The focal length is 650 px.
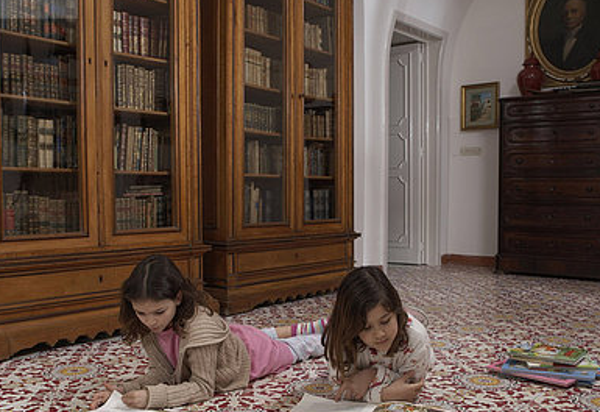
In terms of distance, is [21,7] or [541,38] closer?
[21,7]

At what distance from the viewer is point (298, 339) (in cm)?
290

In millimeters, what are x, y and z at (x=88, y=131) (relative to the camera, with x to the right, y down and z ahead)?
(-1063, -370, 3277)

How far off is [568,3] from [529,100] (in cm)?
118

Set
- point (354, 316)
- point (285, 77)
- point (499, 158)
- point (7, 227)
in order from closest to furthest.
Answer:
point (354, 316) < point (7, 227) < point (285, 77) < point (499, 158)

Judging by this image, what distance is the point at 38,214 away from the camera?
3.12 meters

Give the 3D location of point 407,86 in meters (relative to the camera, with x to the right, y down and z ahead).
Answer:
(1.19, -1.32, 7.17)

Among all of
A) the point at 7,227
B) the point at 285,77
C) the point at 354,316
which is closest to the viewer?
the point at 354,316

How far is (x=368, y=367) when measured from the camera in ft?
7.34

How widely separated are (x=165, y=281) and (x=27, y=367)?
1155mm

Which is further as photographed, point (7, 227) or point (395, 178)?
point (395, 178)

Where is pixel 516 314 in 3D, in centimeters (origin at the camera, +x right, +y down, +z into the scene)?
(138, 69, 409)

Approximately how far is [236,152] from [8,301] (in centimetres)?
165

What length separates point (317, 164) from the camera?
474 centimetres

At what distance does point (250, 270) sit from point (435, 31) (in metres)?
3.82

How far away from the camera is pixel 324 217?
4.79 m

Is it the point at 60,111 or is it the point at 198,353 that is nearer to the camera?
the point at 198,353

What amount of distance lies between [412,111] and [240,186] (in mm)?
3536

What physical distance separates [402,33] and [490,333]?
157 inches

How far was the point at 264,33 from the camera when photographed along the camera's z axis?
4323mm

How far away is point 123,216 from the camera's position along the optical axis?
3.45m

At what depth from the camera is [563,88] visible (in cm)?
595

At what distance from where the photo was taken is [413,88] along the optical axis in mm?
7129
